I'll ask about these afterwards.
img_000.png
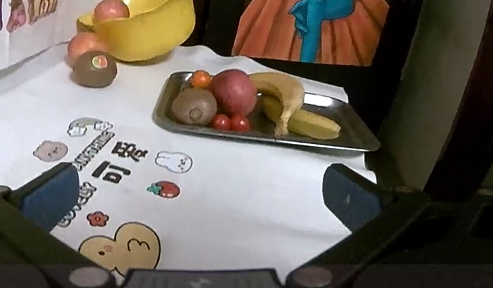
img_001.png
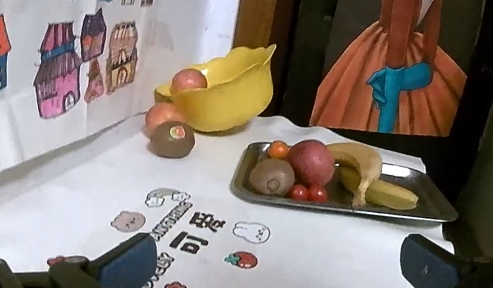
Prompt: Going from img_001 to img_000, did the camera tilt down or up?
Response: Down

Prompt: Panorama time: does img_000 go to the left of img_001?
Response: No

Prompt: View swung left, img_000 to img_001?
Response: Yes

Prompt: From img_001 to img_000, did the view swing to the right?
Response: Yes

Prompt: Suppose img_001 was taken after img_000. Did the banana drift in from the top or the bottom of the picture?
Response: The top

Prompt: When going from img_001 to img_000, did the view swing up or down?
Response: Down

